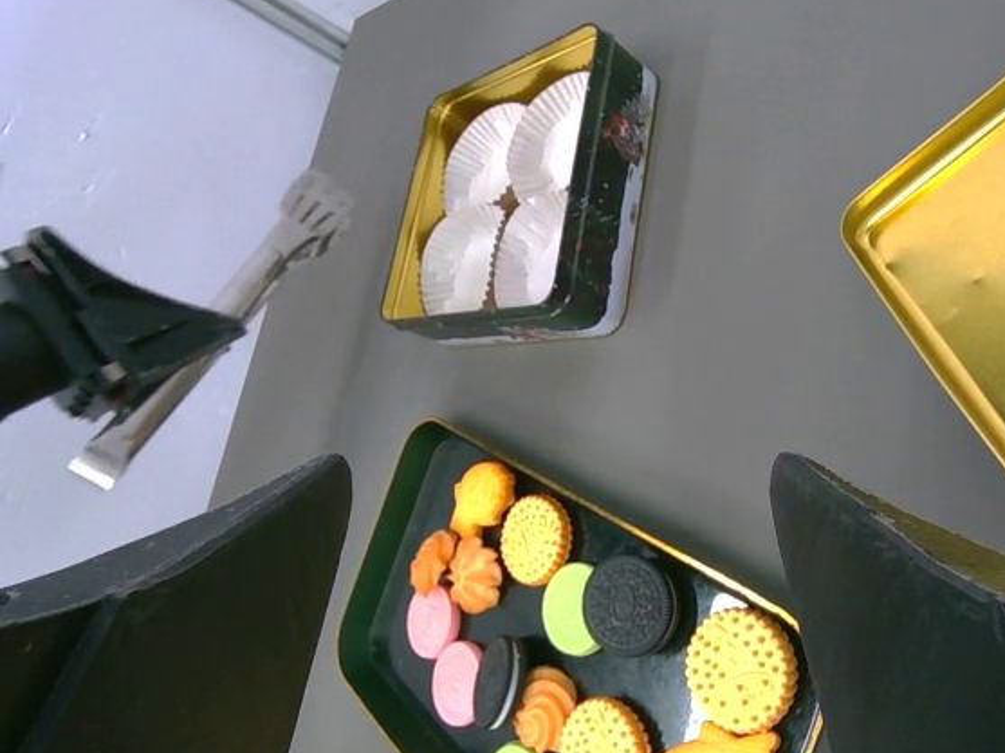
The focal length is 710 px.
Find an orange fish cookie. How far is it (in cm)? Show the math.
Position in the image: (475, 569)
Edge pixels: (476, 537), (476, 613)
Span in pixels = 613 - 537 = 76 px
Real span ~ 4.2 cm
Depth = focal length * real span / span in pixels = 710 * 4.2 / 76 = 39.2 cm
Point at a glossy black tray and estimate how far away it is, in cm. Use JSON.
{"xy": [383, 672], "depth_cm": 46.1}
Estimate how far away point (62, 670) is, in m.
0.07
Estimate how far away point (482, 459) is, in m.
0.45
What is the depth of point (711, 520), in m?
0.33
